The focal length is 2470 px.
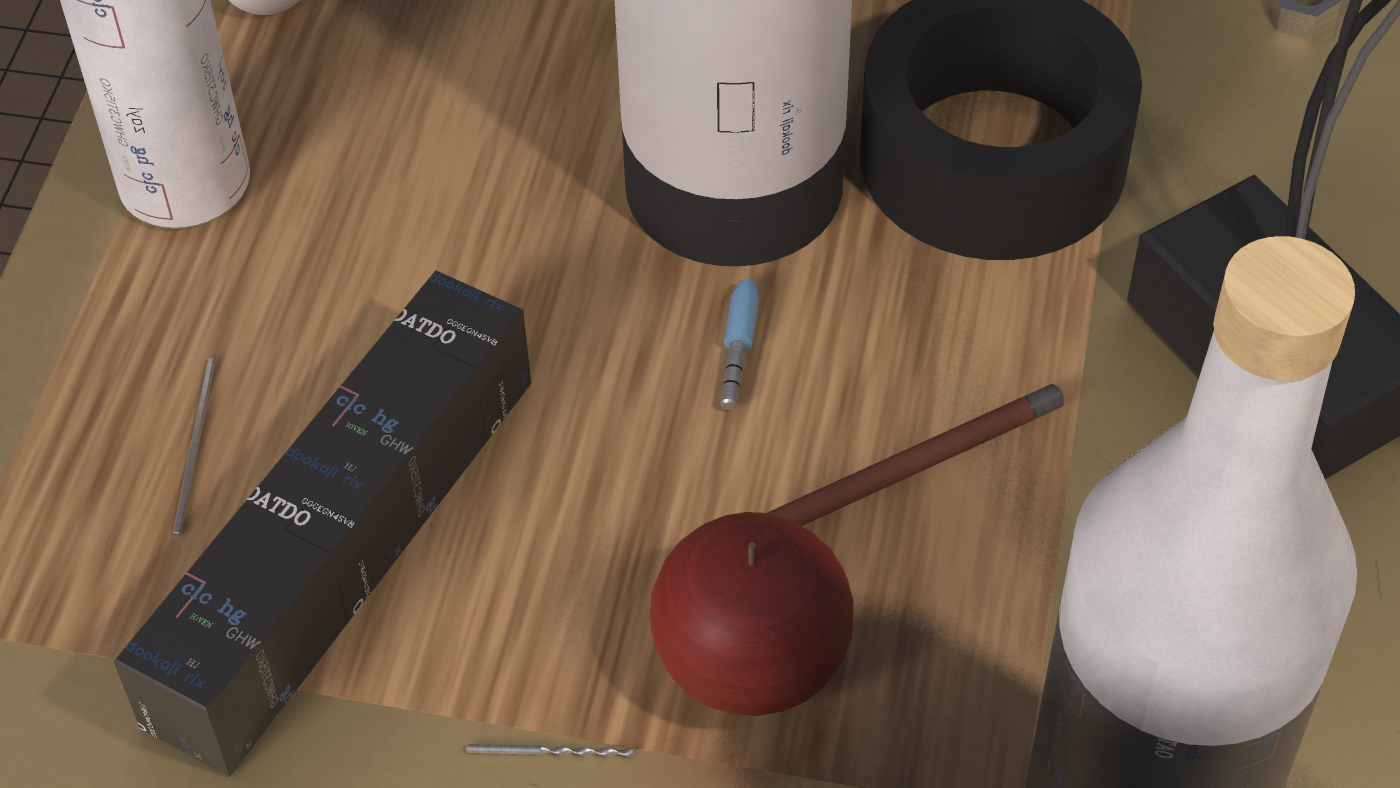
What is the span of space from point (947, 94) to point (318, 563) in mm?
349

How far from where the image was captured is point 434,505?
2.960 ft

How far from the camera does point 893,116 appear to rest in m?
0.954

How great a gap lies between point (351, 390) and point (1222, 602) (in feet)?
1.184

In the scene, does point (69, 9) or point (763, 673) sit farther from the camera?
point (69, 9)

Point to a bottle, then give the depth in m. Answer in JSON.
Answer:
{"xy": [1211, 559], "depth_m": 0.628}

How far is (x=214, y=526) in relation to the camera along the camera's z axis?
35.51 inches

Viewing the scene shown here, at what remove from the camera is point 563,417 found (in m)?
0.929

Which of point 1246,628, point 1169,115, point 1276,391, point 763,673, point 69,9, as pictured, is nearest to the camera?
point 1276,391

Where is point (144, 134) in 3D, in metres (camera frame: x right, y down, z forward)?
(-0.211, -0.099, 0.939)

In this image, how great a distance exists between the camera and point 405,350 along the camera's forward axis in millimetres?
891

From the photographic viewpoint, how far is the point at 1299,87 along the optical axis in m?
1.027

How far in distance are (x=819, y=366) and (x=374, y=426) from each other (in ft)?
0.580

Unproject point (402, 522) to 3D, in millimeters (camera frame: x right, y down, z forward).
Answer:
(-106, 46, 883)

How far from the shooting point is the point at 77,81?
6.574 feet

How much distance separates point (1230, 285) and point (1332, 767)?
315 millimetres

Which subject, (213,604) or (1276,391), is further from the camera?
(213,604)

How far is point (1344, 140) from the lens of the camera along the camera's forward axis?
3.309 feet
